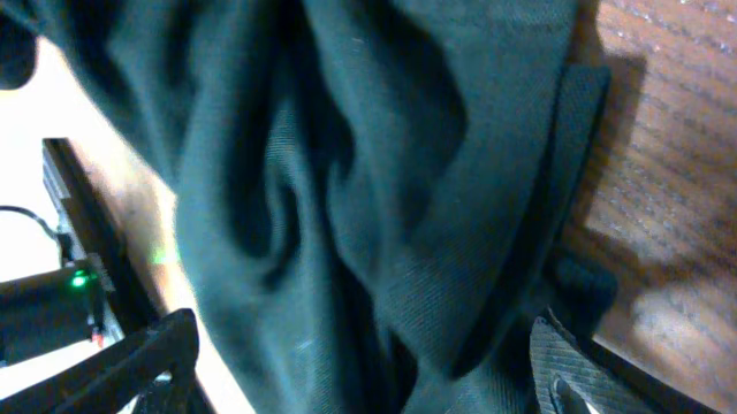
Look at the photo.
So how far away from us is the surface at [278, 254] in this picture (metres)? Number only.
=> 0.133
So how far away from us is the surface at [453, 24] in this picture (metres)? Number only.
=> 0.101
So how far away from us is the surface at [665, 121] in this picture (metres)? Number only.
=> 0.082
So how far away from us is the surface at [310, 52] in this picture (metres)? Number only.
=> 0.131
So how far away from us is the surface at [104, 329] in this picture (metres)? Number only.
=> 0.293
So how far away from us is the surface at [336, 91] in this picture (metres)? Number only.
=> 0.127
